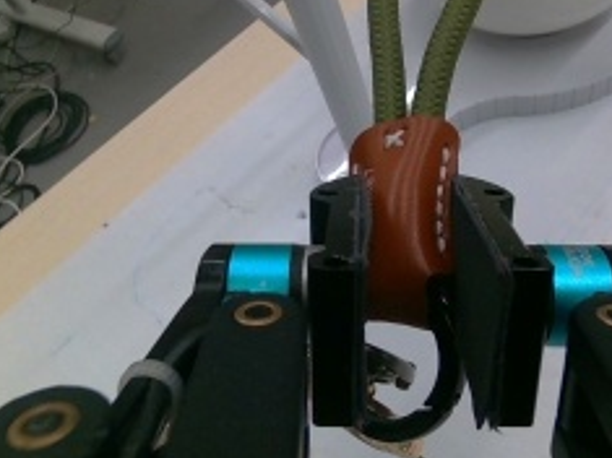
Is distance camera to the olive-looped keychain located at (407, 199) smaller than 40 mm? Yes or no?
no
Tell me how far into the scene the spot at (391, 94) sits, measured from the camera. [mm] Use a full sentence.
The depth of the spot at (391, 94) is 100 mm.
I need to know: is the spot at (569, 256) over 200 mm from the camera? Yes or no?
no
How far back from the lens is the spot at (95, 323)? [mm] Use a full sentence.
Seen from the camera, the spot at (95, 323) lies at a depth of 314 mm.
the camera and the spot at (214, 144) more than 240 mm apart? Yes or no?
yes
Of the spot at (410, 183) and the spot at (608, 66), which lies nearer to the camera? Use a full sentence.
From the camera's viewpoint, the closer of the spot at (410, 183) and the spot at (608, 66) is the spot at (410, 183).
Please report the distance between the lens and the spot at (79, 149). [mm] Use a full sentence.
The distance between the lens and the spot at (79, 149) is 1373 mm.
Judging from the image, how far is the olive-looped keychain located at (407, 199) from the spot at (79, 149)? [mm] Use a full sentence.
The spot at (79, 149) lies at a distance from the olive-looped keychain located at (407, 199) of about 1409 mm.
